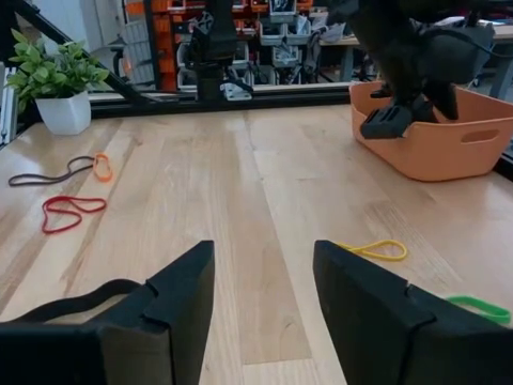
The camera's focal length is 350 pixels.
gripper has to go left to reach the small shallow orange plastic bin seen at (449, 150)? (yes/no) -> No.
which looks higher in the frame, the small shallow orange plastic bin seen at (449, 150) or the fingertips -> The small shallow orange plastic bin seen at (449, 150).
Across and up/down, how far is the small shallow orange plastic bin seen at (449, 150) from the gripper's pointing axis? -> Right by 23.6 centimetres, then down by 3.4 centimetres.
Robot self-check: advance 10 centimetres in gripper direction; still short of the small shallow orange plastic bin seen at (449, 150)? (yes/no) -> Yes.
